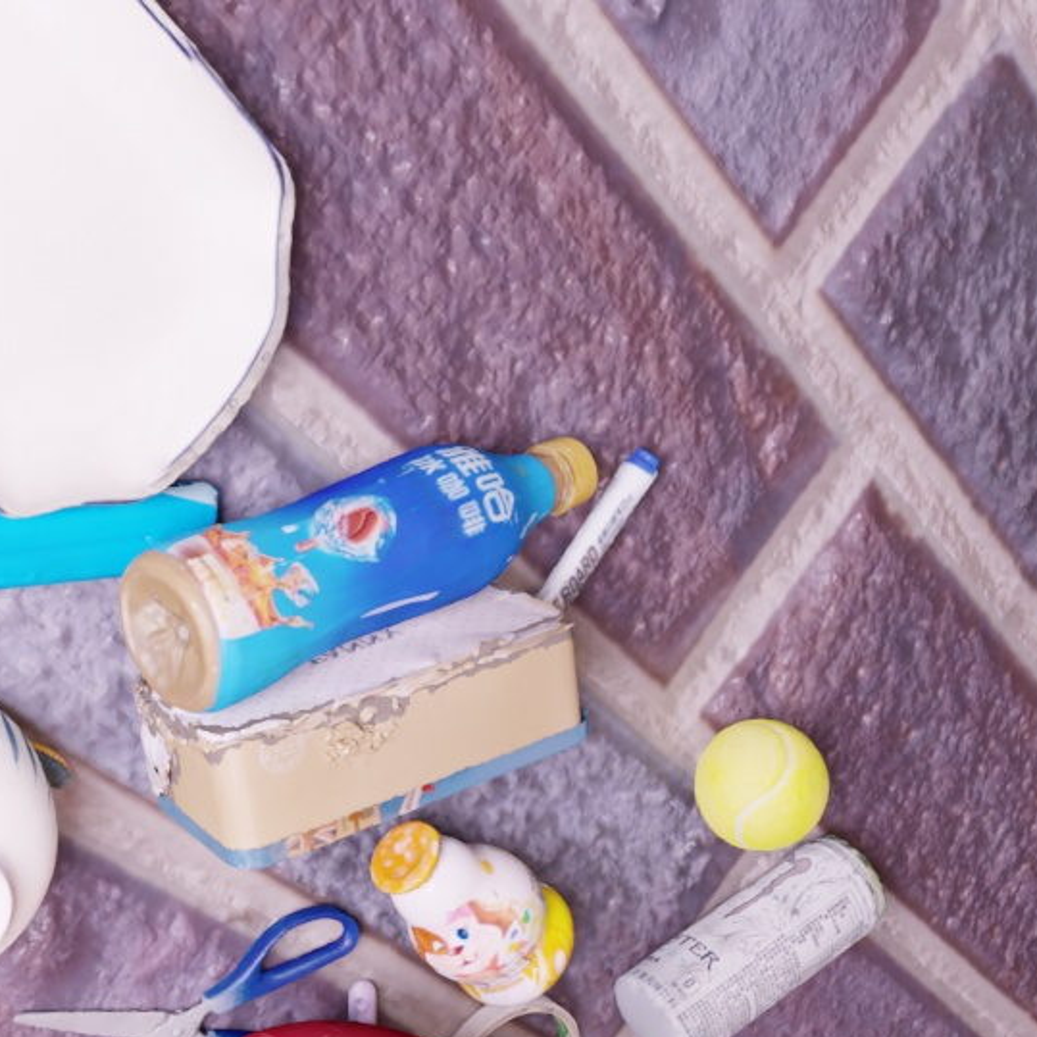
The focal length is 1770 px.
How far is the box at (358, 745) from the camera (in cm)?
70.8
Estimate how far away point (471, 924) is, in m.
0.767
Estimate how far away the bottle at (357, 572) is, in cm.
69.0
